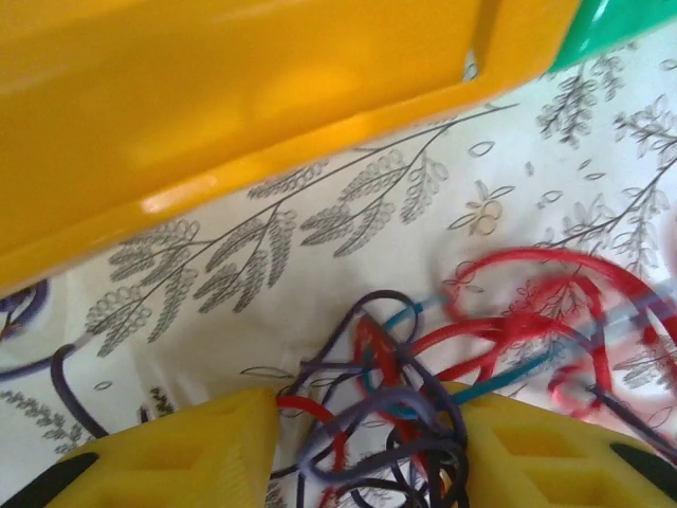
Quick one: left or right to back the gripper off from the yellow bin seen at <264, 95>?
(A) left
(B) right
B
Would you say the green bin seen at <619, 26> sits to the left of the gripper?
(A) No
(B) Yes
A
